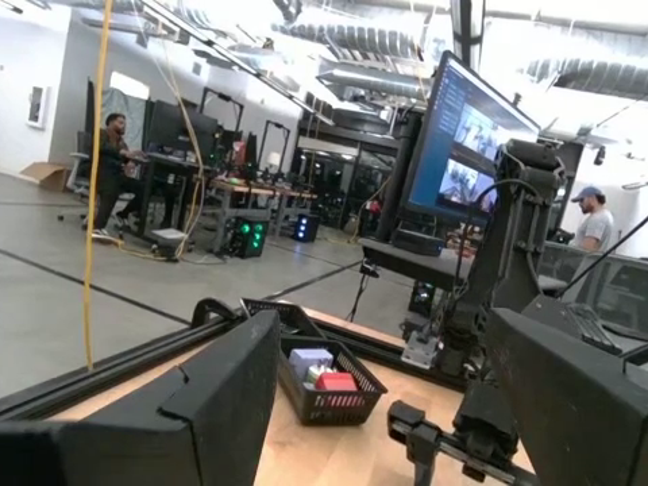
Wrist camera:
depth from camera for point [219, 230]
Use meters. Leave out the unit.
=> 4.80
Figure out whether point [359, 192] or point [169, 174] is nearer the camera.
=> point [169, 174]
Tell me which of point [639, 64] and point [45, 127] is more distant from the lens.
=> point [45, 127]
